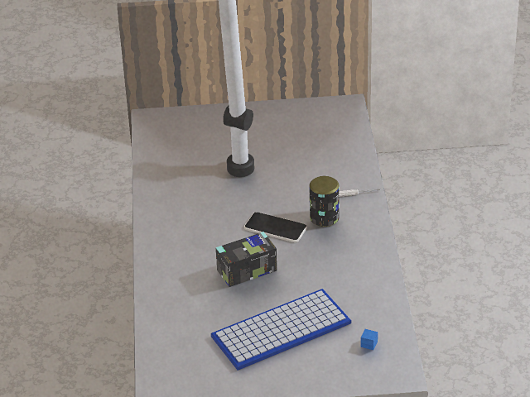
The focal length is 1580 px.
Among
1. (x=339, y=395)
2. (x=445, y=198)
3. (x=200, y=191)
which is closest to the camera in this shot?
(x=339, y=395)

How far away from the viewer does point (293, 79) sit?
436.8 cm

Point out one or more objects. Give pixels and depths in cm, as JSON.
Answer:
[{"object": "can", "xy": [324, 201], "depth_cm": 390.7}, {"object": "cube", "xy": [368, 339], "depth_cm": 359.3}]

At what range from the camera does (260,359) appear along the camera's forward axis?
3.587 meters

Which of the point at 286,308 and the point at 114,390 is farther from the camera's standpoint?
the point at 114,390

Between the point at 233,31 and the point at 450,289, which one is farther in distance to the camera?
the point at 450,289

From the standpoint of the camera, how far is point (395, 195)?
5.112m

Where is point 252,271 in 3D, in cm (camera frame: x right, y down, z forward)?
(-3.1, 17.6, 379.8)

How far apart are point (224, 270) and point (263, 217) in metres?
0.252

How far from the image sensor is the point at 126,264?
16.029ft

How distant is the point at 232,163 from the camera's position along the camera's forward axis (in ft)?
13.525

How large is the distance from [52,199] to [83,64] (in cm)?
79.1

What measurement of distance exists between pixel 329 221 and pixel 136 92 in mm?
743

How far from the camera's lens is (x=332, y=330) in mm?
3658

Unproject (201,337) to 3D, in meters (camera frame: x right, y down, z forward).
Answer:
(-0.146, 0.322, 3.659)

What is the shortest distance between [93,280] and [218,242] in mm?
1000

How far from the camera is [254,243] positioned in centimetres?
380.5

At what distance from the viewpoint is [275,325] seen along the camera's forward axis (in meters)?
3.659
